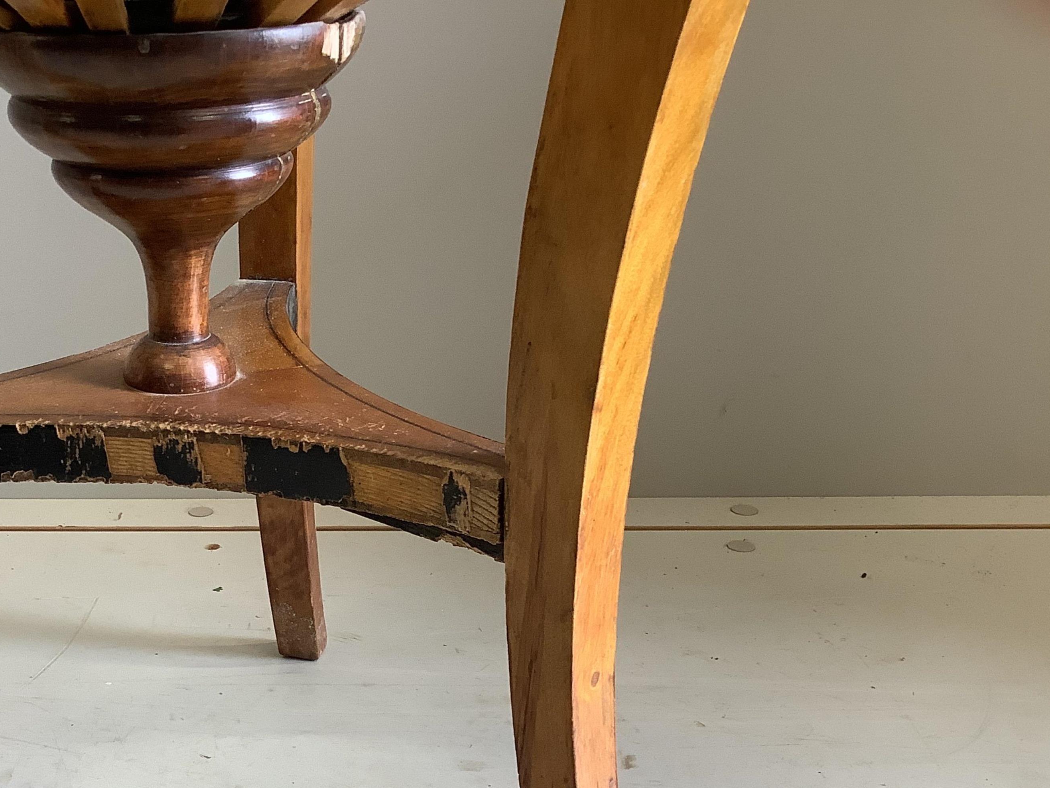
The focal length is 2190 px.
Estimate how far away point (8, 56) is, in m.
0.701
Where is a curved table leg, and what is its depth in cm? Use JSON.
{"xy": [290, 517], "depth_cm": 96.9}
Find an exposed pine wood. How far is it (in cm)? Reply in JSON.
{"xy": [153, 438], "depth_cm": 73.1}
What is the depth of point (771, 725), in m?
0.943
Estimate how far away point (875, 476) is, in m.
1.186
